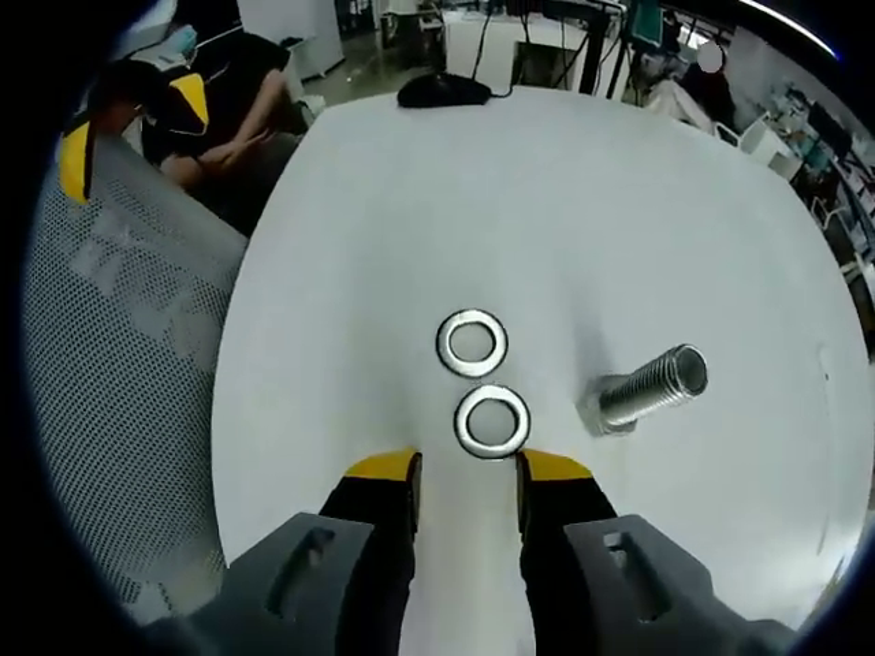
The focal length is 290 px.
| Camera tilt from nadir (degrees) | 25 |
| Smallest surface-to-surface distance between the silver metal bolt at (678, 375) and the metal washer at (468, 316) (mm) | 45 |
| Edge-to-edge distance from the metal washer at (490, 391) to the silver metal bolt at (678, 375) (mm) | 25 |
